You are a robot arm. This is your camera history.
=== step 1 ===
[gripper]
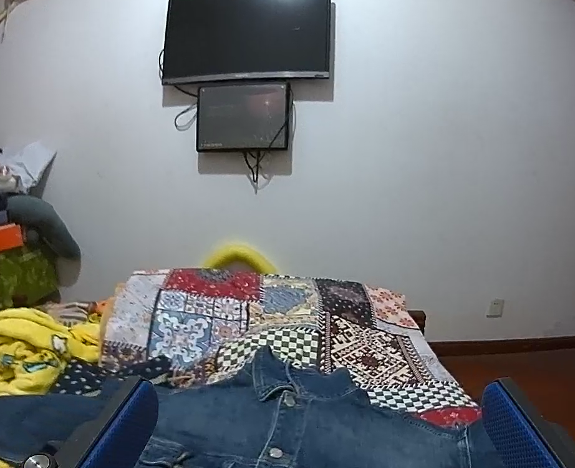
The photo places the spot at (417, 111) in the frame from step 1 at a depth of 5 feet.
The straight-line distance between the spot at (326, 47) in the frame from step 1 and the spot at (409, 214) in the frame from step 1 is 3 feet.
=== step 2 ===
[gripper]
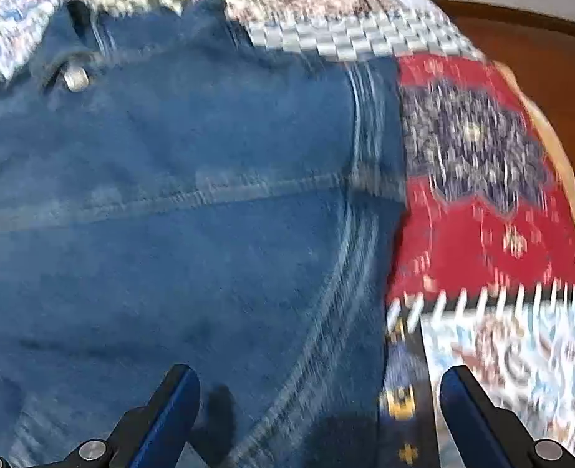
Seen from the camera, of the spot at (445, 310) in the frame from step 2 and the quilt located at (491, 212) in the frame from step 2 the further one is the quilt located at (491, 212) in the frame from step 2.
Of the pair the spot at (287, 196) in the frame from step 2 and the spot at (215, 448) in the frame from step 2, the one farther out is the spot at (287, 196) in the frame from step 2.
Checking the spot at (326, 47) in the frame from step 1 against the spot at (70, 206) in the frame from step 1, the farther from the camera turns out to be the spot at (70, 206) in the frame from step 1.
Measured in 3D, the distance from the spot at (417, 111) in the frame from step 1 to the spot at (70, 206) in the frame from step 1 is 6 feet.
